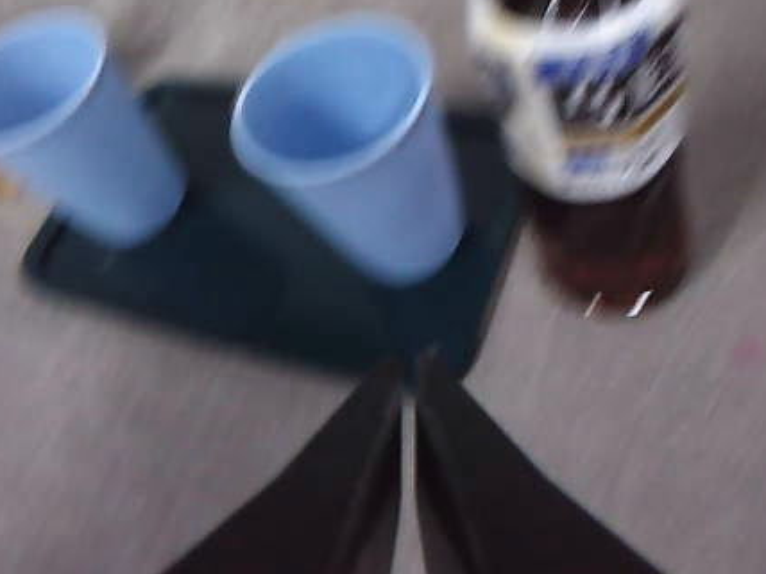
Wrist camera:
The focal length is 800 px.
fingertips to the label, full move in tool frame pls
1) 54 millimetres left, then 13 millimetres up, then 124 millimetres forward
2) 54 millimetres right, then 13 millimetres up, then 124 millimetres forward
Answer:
2
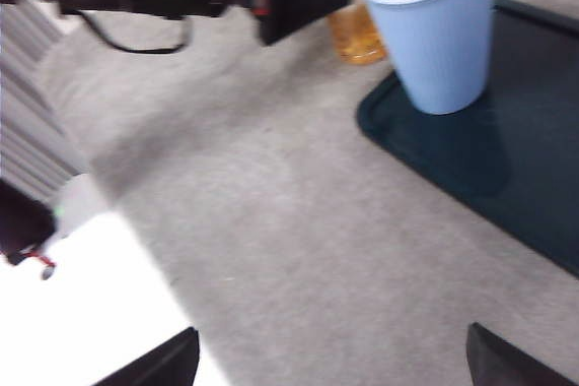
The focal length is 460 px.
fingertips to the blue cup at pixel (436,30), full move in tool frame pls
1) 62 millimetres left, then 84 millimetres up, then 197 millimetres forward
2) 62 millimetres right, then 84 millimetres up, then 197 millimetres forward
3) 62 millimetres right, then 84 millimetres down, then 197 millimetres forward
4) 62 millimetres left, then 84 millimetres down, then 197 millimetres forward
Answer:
2
